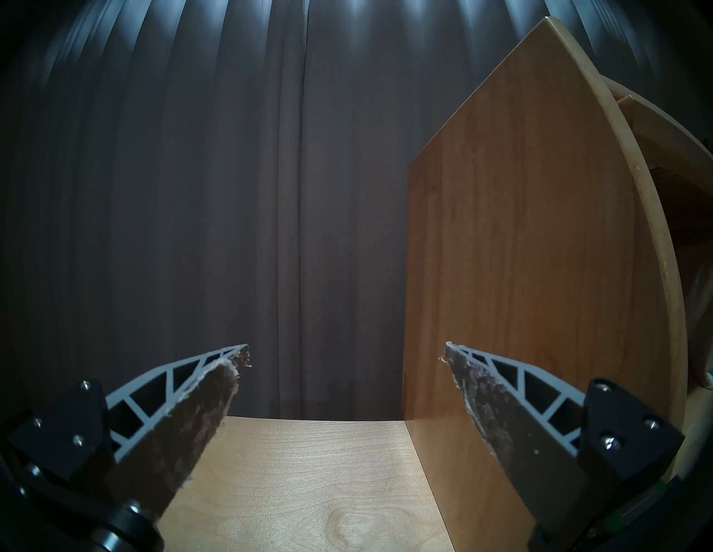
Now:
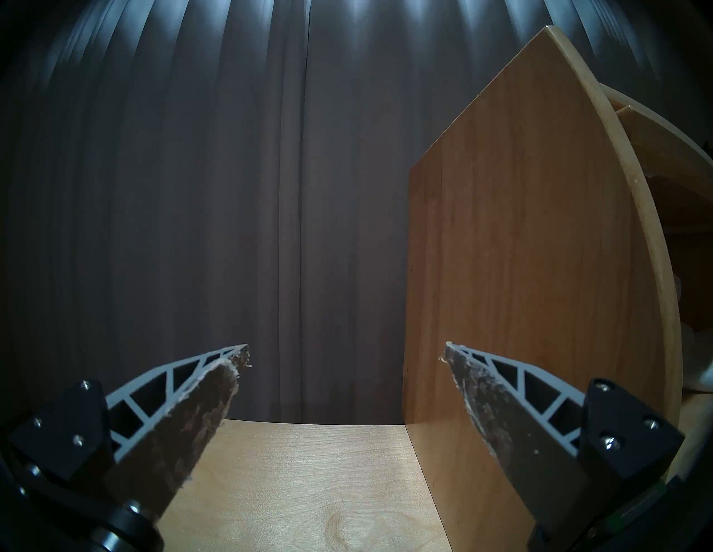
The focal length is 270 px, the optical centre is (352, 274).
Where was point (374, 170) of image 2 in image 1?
[373, 167]
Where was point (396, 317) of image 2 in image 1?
[396, 314]
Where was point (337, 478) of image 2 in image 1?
[337, 474]
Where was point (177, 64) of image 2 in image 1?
[176, 62]
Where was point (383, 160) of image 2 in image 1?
[382, 157]
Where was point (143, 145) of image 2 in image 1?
[142, 143]
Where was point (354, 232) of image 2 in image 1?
[354, 229]
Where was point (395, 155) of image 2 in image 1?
[394, 152]
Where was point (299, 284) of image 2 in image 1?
[298, 281]
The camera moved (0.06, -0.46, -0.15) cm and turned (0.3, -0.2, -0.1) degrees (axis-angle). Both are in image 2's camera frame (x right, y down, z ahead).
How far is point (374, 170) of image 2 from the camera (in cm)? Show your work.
Same point in image 1: (373, 167)
Lens distortion: small
Without the rotation = (373, 167) rotated by (-0.3, 0.2, 0.1) degrees = (374, 169)
Disparity in y = 169 - 170 = -1 px, too small to triangulate
Depth ≈ 94.2 cm
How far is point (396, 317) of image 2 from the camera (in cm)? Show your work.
Same point in image 1: (396, 314)
Lens distortion: small
Without the rotation = (396, 314) rotated by (-0.3, 0.2, 0.1) degrees = (397, 316)
Disparity in x = 397 - 396 = 1 px, too small to triangulate
Depth ≈ 94.6 cm
